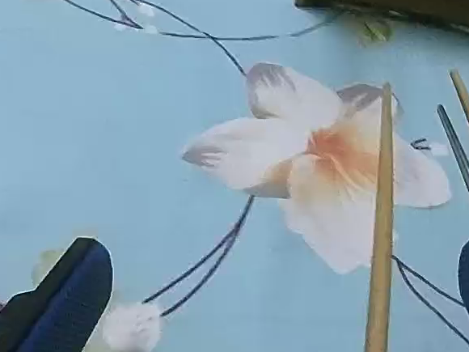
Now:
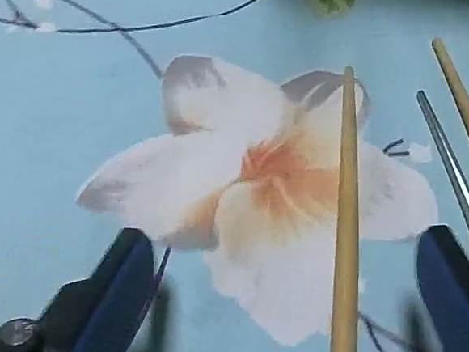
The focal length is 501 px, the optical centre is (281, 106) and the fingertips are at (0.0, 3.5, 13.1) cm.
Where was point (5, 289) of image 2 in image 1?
[116, 221]
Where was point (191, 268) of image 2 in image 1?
[269, 210]
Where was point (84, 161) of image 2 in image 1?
[184, 131]
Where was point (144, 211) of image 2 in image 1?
[234, 169]
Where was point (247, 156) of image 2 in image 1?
[311, 137]
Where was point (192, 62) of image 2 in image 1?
[269, 68]
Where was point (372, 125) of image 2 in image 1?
[403, 127]
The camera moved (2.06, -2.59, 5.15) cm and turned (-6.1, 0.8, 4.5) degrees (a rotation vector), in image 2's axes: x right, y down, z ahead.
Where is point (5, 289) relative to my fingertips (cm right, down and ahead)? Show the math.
Match in image 1: (116, 221)
Lens distortion: too large to triangulate
Depth ≈ 12.0 cm
Right of the camera ≈ -7.9 cm
Down from the camera ≈ 5.2 cm
From the fingertips = (right, down, depth) − fingertips = (-7.9, 5.2, 12.0) − (0.0, 3.5, 13.1) = (-7.9, 1.7, -1.1) cm
If I closed now, would that point be between the fingertips? no
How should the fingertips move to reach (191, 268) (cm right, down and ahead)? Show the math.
Match in image 1: (269, 210)
Lens distortion: small
Corrected for the turn = (269, 210) rotated by (6.1, -0.8, -4.5) degrees = (268, 156)
Parallax in y = 156 − 268 = -112 px
Pixels from centre = 156 − 106 = 50 px
Depth = (focal length × move down − pixels from centre × move ahead) ÷ parallax = (501 × (-2.59) − 50 × 5.15) ÷ (-112) = (-1297.59 − 257.5) ÷ (-112) = -1555.09 ÷ (-112) = 13.9 cm
Right of the camera ≈ -2.6 cm
Down from the camera ≈ 4.7 cm
From the fingertips = (right, down, depth) − fingertips = (-2.6, 4.7, 13.9) − (0.0, 3.5, 13.1) = (-2.6, 1.2, 0.8) cm
If I closed now, would that point be between the fingertips? maybe
